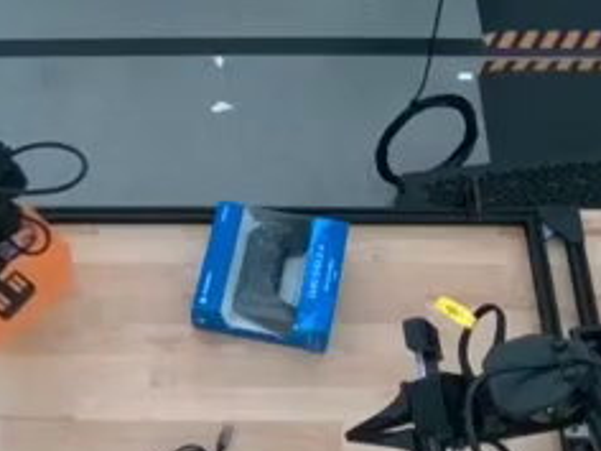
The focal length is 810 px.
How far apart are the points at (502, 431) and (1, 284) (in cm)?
60.1
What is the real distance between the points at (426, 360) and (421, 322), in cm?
3.8
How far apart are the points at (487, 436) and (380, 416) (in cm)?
9.5
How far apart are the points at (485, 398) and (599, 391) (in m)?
0.09
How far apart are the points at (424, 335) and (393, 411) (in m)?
0.07
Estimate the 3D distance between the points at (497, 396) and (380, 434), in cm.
11.0
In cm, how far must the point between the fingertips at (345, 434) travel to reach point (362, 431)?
2.1
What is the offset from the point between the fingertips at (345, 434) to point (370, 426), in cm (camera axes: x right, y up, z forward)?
2.1, 0.9, -1.7
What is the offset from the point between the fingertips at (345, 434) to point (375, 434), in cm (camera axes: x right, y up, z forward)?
2.4, 0.3, -2.3
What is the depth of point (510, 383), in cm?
60.2
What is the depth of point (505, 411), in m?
0.67
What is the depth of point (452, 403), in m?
0.64
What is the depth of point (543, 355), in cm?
59.8
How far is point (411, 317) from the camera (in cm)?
72.3
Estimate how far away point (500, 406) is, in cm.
67.2
